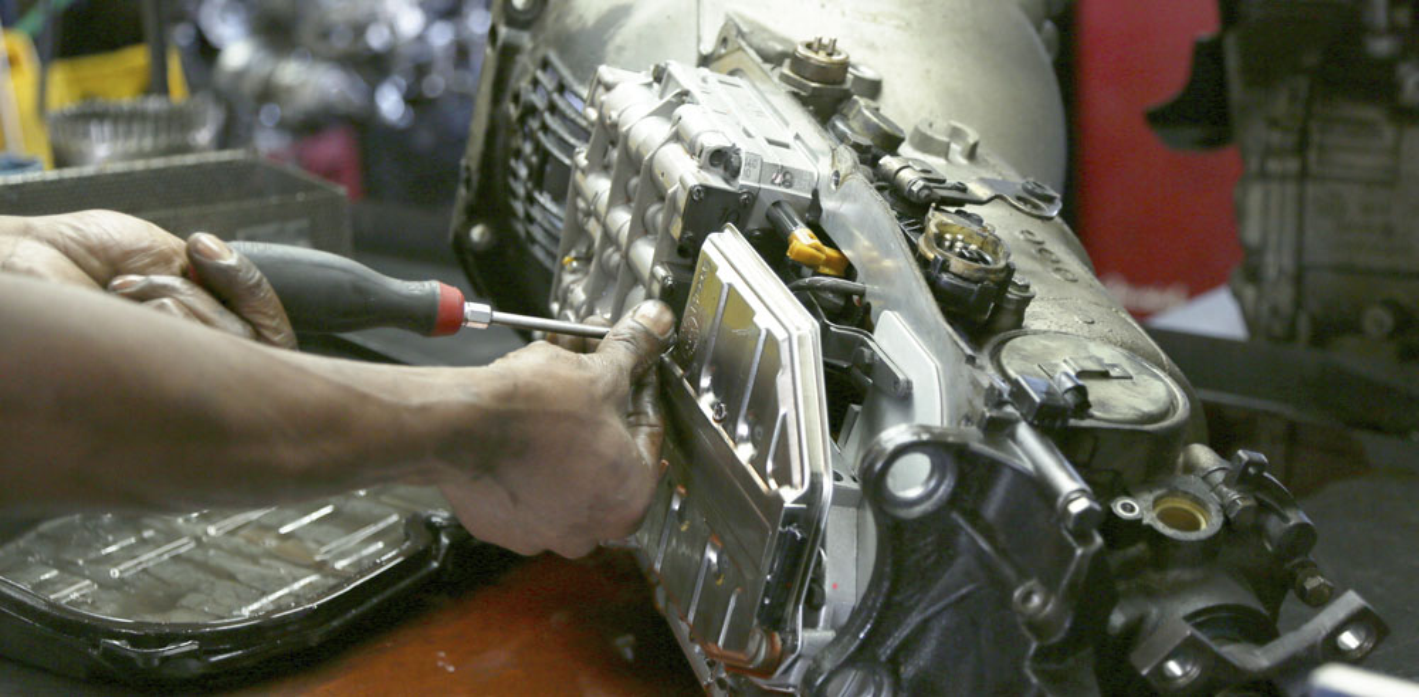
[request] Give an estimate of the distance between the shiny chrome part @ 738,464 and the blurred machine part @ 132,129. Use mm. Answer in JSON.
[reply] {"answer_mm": 1080}
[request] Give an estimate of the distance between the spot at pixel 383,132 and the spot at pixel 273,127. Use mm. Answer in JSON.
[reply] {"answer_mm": 132}
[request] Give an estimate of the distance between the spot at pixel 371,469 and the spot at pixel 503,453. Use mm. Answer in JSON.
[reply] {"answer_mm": 62}
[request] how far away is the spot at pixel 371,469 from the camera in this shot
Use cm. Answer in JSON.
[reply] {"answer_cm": 73.0}
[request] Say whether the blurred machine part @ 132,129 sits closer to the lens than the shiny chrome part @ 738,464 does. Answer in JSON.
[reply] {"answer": false}
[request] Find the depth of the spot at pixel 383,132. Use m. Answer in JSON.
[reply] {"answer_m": 2.187}
